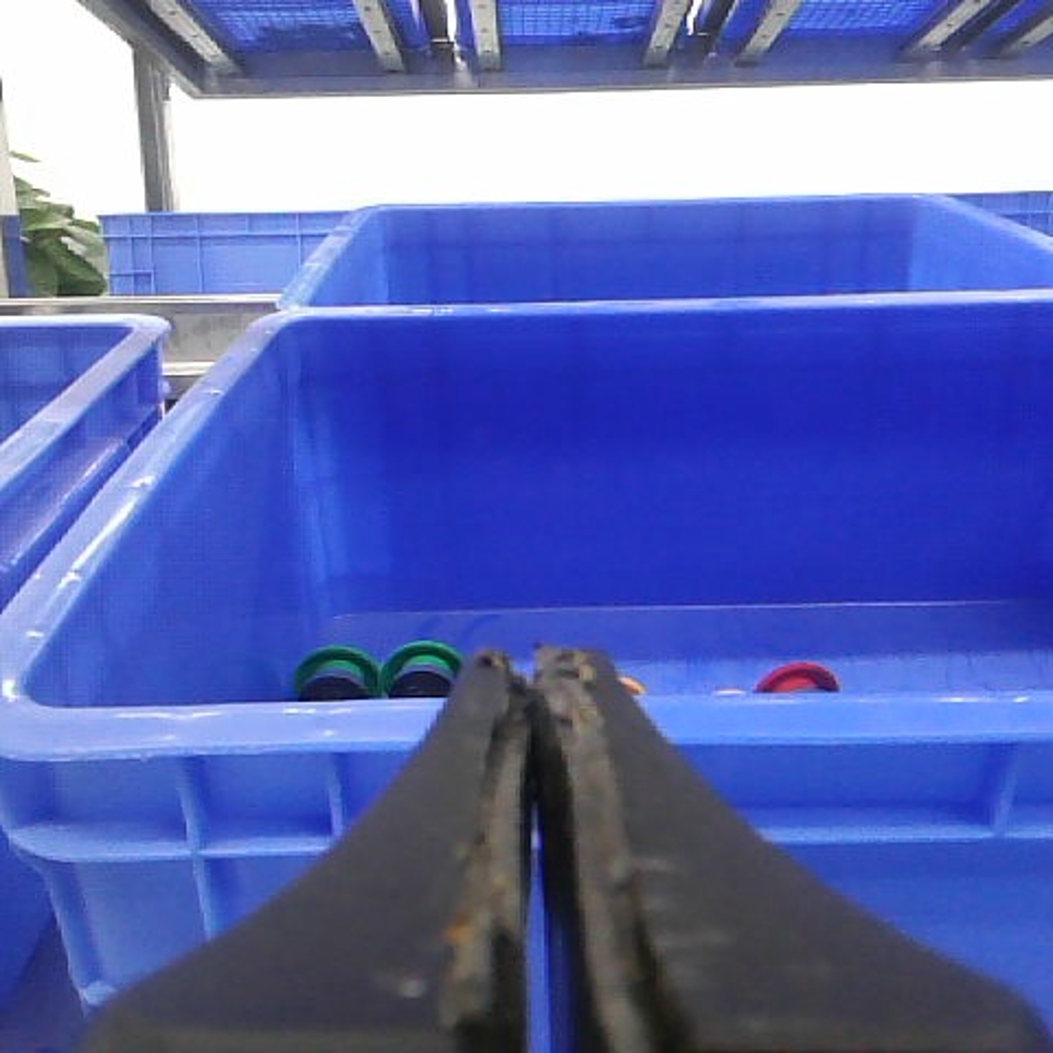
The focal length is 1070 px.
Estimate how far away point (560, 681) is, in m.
0.108
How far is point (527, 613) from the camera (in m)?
0.550
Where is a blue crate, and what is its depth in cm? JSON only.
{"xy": [782, 246], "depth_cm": 81.0}
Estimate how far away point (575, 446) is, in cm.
51.7
